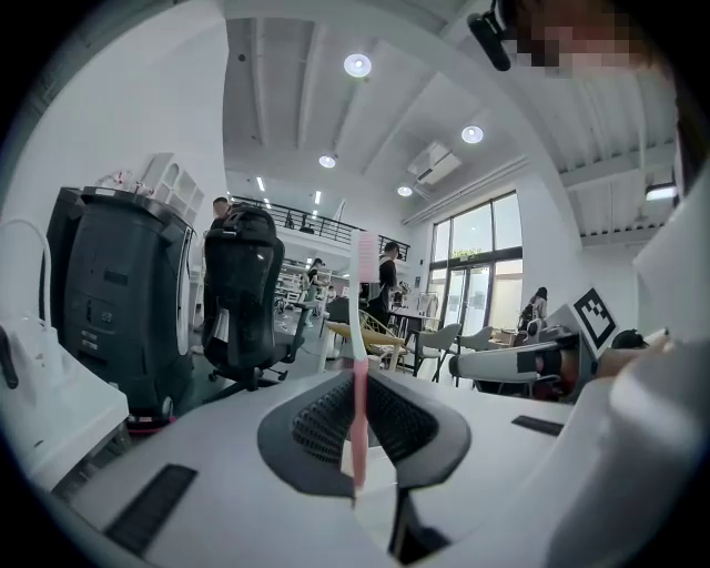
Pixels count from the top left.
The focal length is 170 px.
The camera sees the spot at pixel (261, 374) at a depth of 1.1 m.
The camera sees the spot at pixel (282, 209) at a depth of 5.9 m.
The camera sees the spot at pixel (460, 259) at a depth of 4.8 m.
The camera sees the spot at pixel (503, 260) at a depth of 3.5 m.
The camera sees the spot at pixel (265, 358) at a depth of 0.7 m.
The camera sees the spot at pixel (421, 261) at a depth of 6.3 m.
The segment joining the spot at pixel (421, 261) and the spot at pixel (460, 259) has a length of 1.7 m.
